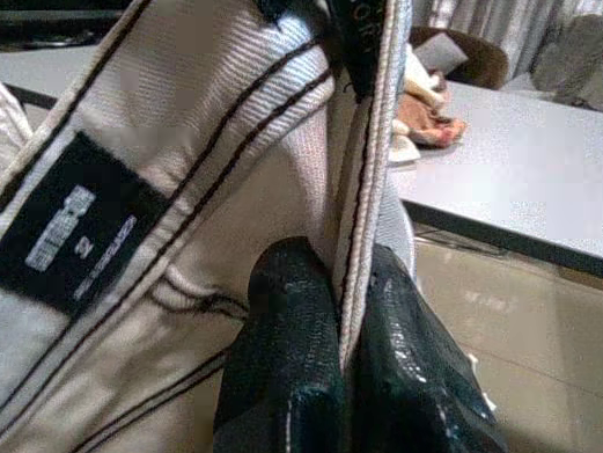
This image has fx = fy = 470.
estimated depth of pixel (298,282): 71mm
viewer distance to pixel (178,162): 100mm
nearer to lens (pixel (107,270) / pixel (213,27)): pixel (213,27)
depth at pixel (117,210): 105mm
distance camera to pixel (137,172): 102mm
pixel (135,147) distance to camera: 99mm
